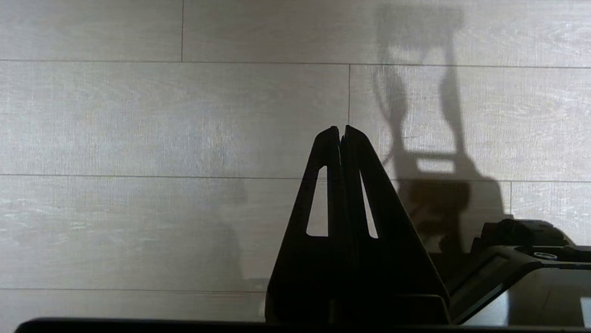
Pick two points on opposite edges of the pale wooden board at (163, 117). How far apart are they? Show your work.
True span ≈ 19.0 cm
Edge pixels: (163, 175), (164, 63)
Apparent span = √((164 - 163)² + (175 - 63)²) = 112 px
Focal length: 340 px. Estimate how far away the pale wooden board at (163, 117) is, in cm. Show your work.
Depth = focal length · true span / apparent span = 340 · 19.0 / 112 = 57.7 cm
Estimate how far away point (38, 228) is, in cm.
57.8
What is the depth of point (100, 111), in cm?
57.4
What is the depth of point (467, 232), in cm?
57.3
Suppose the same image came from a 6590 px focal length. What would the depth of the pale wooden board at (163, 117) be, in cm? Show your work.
Depth = focal length · true span / apparent span = 6590 · 19.0 / 112 = 1117.9 cm
